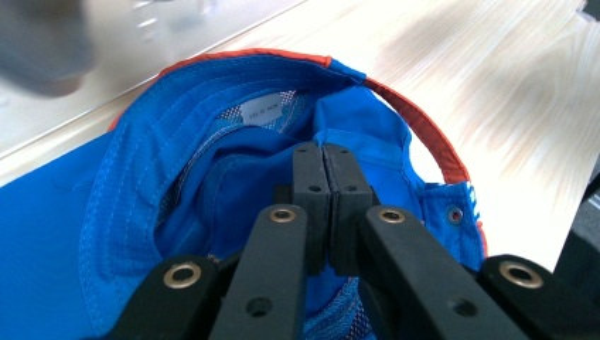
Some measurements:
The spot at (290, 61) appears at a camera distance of 14.1 cm.
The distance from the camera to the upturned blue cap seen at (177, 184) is 13.6 cm.
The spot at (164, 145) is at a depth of 13.2 cm.
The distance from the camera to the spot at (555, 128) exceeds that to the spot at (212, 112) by 8.8 cm.
